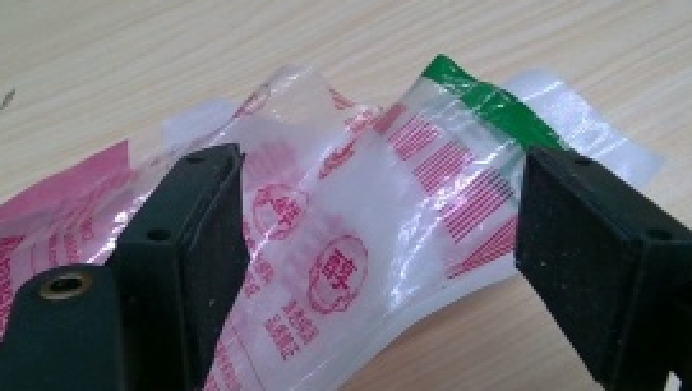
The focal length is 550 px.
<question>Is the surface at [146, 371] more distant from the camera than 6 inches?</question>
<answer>No.</answer>
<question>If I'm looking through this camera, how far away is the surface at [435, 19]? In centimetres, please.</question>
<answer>26.3 centimetres or so.</answer>
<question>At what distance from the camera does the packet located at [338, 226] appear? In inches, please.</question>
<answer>Close to 5.6 inches.</answer>
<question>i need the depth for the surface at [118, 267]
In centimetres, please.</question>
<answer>The surface at [118, 267] sits about 7.5 centimetres away.</answer>
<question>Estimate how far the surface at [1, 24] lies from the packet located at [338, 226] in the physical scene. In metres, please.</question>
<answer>They're about 0.312 metres apart.</answer>
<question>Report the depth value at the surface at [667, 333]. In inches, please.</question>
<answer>3.0 inches from the camera.</answer>
